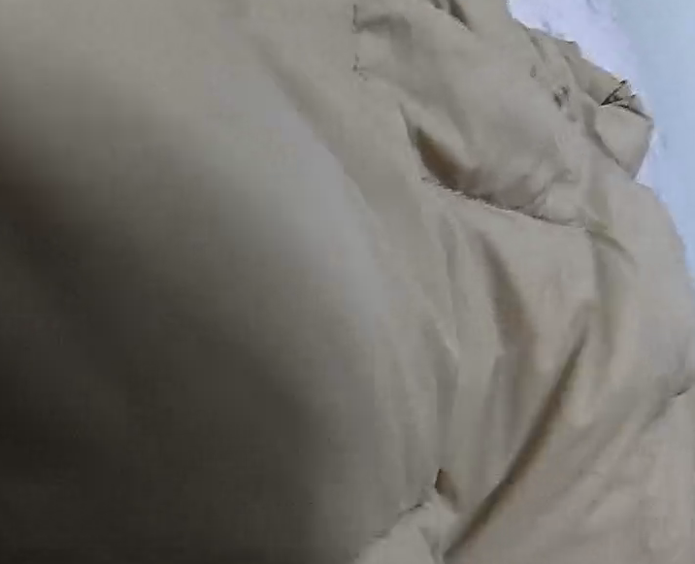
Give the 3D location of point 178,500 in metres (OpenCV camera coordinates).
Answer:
(-0.015, 0.019, 0.049)

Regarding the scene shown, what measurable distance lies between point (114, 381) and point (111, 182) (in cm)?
1.7

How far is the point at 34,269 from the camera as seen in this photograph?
4.3 centimetres

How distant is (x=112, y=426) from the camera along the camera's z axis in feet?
0.151

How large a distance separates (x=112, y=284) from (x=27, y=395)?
1.1 centimetres

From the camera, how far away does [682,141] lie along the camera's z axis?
1.247 meters

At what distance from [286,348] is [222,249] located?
0.012 m

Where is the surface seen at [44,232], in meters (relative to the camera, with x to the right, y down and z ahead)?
(-0.024, -0.005, 0.043)

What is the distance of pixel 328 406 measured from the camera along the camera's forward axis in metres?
0.062

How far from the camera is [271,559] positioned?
0.182ft

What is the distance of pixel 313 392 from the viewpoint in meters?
0.061

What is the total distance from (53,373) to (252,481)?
0.022m

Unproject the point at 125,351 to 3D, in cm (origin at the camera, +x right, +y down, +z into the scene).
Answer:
(-1.8, 0.5, 4.7)

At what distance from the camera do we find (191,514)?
0.050m

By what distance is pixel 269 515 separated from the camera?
55 mm

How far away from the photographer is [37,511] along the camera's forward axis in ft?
0.136
